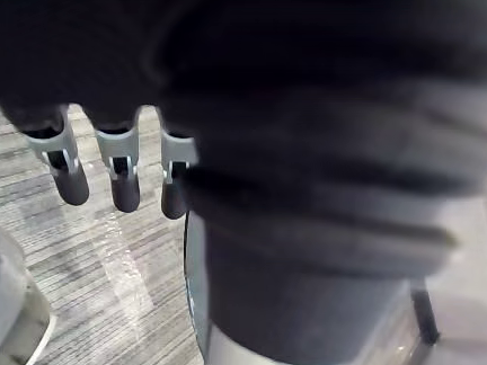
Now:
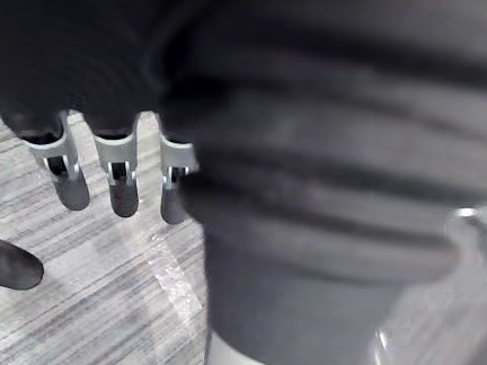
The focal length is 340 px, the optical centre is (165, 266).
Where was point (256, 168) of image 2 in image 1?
on the gripper
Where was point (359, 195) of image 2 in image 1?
on the gripper
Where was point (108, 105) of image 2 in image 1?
on the gripper
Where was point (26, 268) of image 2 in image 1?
out of view
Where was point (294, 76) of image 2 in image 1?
on the gripper
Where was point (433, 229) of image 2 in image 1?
on the gripper
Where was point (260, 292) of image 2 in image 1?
on the gripper
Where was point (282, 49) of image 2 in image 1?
on the gripper
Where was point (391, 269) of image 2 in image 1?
on the gripper
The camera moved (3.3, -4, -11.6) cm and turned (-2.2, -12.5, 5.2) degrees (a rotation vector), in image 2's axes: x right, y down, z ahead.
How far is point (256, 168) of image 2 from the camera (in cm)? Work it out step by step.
In image 1: it moves with the camera, so can't triangulate
Depth ≈ 4.9 cm
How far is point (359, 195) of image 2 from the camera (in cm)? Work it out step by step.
In image 1: it moves with the camera, so can't triangulate
Depth ≈ 4.6 cm
